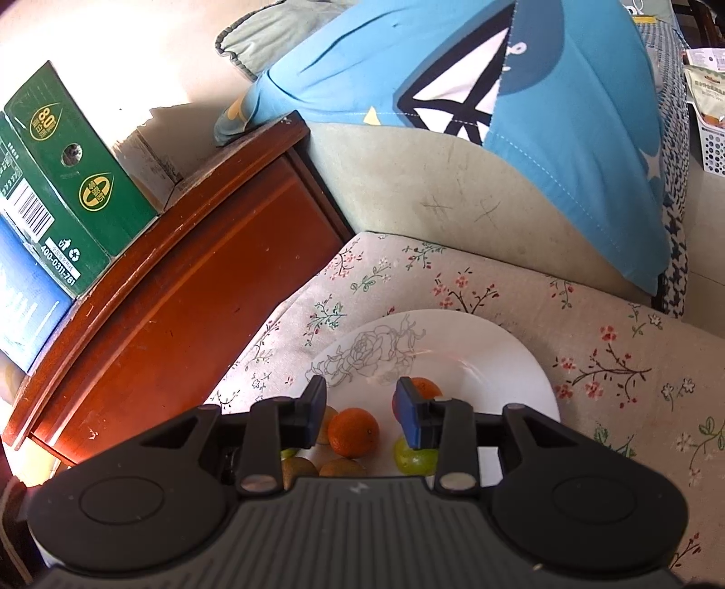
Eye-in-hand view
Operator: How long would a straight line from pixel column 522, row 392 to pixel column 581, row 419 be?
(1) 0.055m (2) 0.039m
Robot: 2
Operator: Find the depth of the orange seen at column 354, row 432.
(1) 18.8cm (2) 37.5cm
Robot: 1
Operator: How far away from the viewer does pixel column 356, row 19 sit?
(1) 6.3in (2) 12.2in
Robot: 1
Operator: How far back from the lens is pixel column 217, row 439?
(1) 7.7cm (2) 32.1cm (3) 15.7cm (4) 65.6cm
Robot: 1
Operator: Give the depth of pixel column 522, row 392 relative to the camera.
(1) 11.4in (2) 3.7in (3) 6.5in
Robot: 3
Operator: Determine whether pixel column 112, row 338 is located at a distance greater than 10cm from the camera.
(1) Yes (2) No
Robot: 1
